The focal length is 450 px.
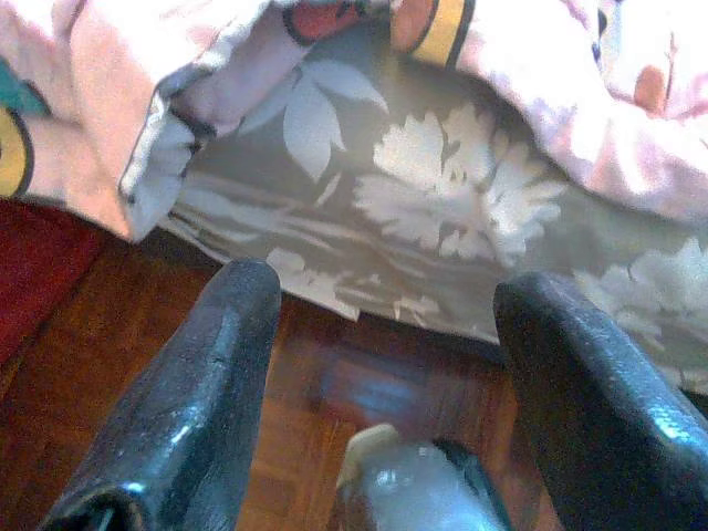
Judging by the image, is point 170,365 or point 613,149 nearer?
point 170,365

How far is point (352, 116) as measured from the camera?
0.224 m

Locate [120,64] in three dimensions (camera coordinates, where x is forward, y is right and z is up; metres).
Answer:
(0.148, -0.081, 0.069)

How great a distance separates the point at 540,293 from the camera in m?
0.084

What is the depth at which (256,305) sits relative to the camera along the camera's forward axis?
8.1 centimetres

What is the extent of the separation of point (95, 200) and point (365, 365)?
1.378 feet

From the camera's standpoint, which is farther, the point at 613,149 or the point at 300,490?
the point at 300,490

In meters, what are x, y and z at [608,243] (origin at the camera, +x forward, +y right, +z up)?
(0.238, 0.134, 0.013)

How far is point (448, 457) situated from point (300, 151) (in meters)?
0.189

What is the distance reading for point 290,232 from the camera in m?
0.336

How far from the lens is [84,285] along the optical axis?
58.4 centimetres

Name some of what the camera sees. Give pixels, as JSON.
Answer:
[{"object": "wood floor", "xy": [101, 366]}]

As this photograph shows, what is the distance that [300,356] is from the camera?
591 millimetres

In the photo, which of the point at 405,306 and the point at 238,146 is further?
the point at 405,306

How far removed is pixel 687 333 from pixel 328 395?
0.404 metres

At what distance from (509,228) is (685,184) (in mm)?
79

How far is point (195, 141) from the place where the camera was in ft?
0.615

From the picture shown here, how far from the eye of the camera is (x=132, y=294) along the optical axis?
1.933ft
